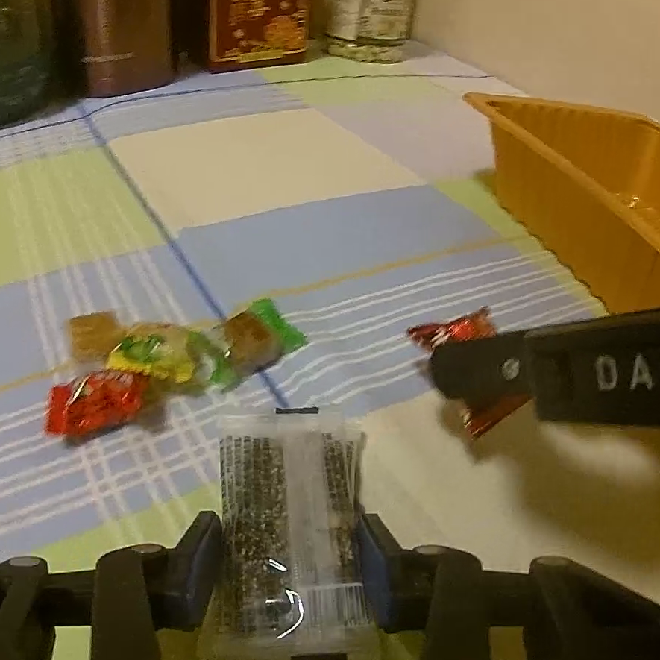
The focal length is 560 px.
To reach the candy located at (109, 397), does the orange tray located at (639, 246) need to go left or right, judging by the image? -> left
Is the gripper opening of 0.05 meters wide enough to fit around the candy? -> yes
